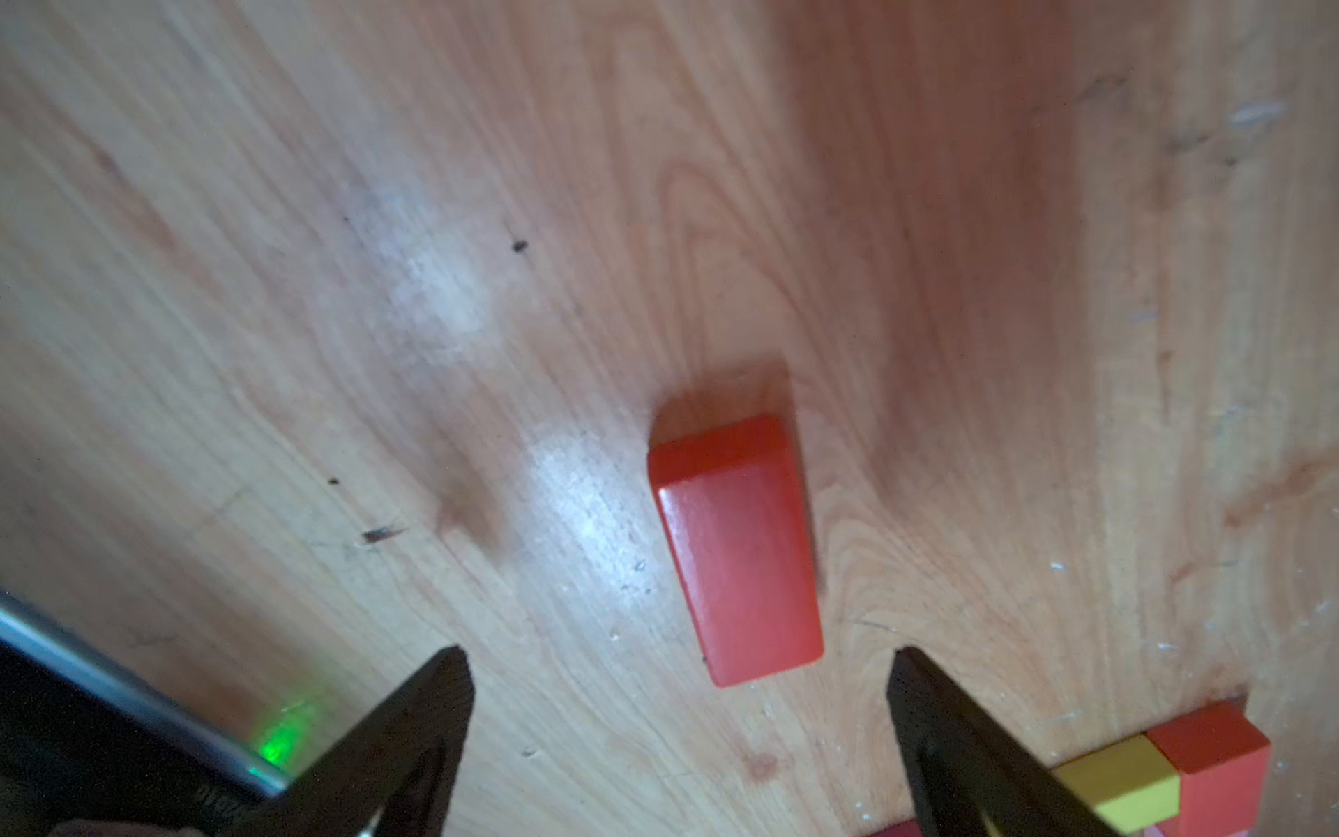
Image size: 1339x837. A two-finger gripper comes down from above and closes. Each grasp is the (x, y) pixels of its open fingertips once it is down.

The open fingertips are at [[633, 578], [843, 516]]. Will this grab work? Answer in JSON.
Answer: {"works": true}

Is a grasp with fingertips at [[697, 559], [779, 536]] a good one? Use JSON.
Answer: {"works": false, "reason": "too_narrow"}

